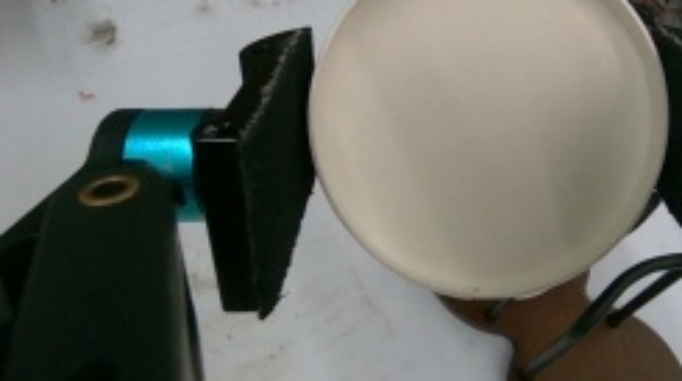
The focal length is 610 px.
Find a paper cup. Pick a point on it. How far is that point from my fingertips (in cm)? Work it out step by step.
Where the fingertips would meet: at (479, 140), depth ≈ 11.2 cm
Paper cup: at (488, 112), depth ≈ 9.8 cm
Ahead = object depth − fingertip depth = 9.8 − 11.2 = -1.4 cm
Right of the fingertips ≈ 0.0 cm
Down from the fingertips ≈ -0.5 cm
Total distance = √(ahead² + right² + down²) = √((-1.4)² + 0.0² + (-0.5)²) = 1.5 cm
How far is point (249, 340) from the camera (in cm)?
34.2
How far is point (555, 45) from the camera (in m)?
0.097
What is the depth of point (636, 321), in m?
0.362
